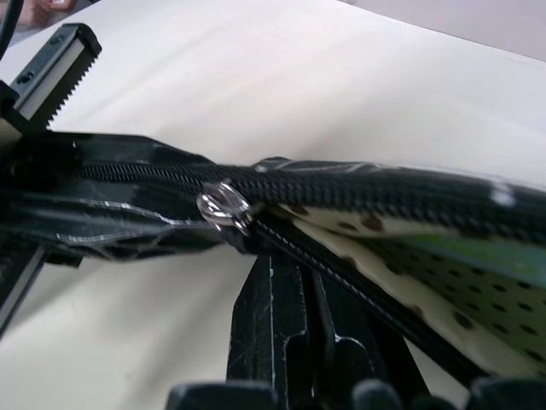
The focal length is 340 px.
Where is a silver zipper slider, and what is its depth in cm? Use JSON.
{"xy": [223, 207], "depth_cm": 6.1}
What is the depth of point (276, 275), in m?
0.07
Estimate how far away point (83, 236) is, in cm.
8.1
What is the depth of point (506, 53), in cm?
23.3
